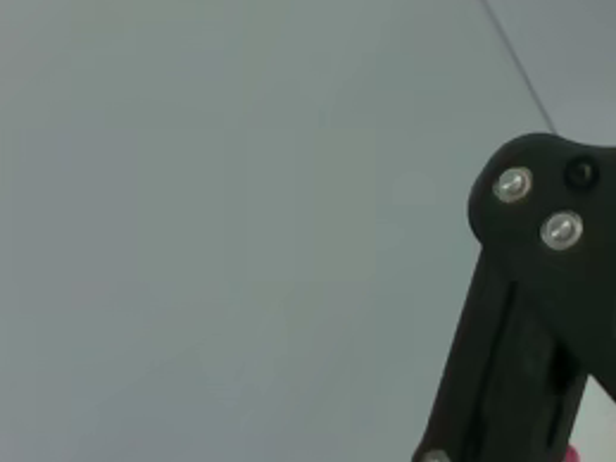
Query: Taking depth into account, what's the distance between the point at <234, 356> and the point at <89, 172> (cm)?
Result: It's about 8.4 centimeters.
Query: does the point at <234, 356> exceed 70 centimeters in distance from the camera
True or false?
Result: false
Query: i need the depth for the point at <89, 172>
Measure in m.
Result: It's about 0.442 meters away.
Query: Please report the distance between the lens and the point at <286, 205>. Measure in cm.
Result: 51.1 centimeters from the camera.
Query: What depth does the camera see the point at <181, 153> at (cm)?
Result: 47.4 centimeters.
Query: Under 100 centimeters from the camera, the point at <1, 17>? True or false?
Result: true
